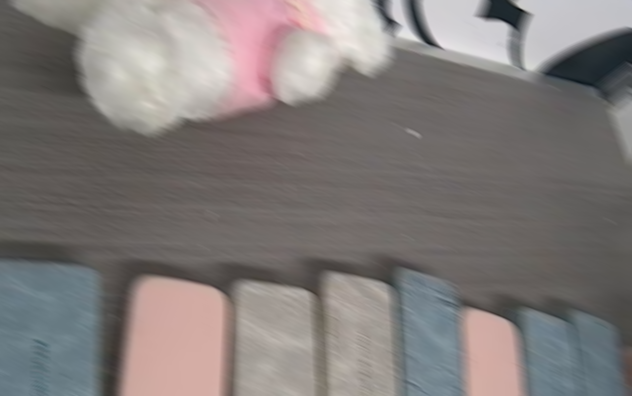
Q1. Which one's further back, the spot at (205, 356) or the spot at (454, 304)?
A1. the spot at (454, 304)

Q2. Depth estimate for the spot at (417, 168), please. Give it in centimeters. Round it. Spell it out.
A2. fifty-nine centimetres

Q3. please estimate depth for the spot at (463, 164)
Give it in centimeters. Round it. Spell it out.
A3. sixty-three centimetres

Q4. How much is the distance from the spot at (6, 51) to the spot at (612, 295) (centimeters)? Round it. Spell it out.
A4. sixty-seven centimetres

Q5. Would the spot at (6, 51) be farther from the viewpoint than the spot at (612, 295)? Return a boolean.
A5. false

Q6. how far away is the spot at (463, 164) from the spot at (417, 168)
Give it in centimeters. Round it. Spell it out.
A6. seven centimetres

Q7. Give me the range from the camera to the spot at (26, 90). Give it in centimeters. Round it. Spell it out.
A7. forty-one centimetres

